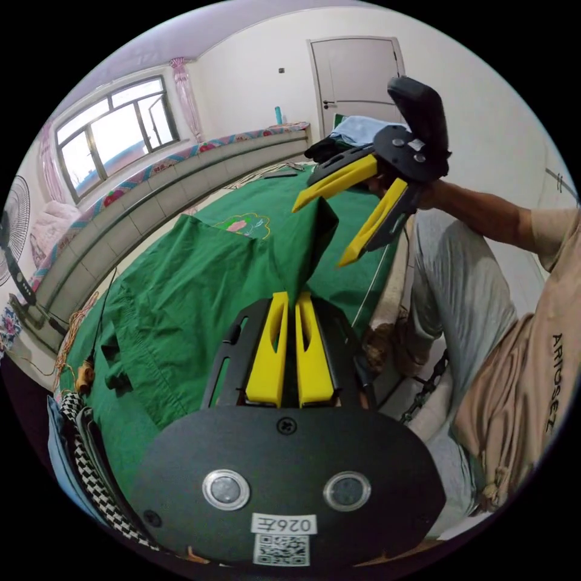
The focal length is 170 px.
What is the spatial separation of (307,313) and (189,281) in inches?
12.34

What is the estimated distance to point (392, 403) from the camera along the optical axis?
0.489 meters

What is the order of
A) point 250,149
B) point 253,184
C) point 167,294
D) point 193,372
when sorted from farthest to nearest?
point 250,149 → point 253,184 → point 167,294 → point 193,372

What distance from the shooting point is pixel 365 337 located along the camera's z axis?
0.254 metres

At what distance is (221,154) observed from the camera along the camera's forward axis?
1.090m

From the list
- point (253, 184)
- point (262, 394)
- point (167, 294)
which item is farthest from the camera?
point (253, 184)

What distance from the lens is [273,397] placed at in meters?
0.061

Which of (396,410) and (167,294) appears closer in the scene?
(167,294)

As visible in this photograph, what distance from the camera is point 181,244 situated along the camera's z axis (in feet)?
1.375

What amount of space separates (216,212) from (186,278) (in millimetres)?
414

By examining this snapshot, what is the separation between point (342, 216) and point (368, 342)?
1.190 feet

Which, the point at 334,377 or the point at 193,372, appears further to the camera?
the point at 193,372

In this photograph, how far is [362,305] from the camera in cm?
27.2

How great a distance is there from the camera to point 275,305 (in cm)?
10.8

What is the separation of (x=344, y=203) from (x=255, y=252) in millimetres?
360

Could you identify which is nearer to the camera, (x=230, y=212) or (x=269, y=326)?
(x=269, y=326)

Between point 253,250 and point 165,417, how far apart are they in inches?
14.25

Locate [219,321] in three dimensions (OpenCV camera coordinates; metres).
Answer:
(-0.126, 0.044, 0.273)

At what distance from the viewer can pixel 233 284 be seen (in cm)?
31.7

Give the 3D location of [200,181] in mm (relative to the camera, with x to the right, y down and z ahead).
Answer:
(-753, -929, 1079)

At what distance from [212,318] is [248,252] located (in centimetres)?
17.2

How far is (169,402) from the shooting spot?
180 millimetres

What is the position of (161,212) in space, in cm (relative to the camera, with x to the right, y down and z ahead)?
(-96.5, -60.7, 94.0)
